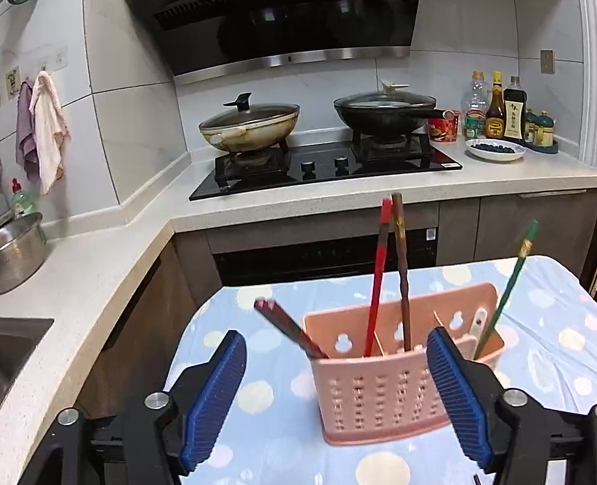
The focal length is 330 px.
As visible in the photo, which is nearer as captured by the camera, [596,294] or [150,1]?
[150,1]

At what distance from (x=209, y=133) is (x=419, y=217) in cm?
63.4

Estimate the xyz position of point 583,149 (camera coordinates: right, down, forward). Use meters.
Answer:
(0.959, -0.326, 0.791)

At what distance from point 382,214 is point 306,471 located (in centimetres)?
26.7

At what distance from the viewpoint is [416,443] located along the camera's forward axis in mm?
290

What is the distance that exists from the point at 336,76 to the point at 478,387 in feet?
4.20

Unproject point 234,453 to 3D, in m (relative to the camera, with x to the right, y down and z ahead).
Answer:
(-0.077, 0.231, 0.310)

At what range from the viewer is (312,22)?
96.1cm

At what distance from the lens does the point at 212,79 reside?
1163 millimetres

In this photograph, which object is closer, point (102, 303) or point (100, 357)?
point (100, 357)

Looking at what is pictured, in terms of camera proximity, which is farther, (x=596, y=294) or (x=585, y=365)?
(x=596, y=294)

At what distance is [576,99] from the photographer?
77.0 cm

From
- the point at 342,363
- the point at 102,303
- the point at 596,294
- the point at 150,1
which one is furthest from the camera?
the point at 596,294

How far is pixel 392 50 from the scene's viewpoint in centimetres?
104.6

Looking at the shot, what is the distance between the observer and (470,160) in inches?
35.25

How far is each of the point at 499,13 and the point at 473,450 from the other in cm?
158.6

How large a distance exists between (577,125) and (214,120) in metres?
1.23

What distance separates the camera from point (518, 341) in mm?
374

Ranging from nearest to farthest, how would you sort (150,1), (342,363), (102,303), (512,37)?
(342,363) → (102,303) → (150,1) → (512,37)

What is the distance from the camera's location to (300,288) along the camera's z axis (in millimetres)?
541

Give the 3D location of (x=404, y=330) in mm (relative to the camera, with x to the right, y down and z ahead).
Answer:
(98, 83, 292)

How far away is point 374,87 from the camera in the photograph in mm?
1175

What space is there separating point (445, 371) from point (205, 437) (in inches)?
2.88
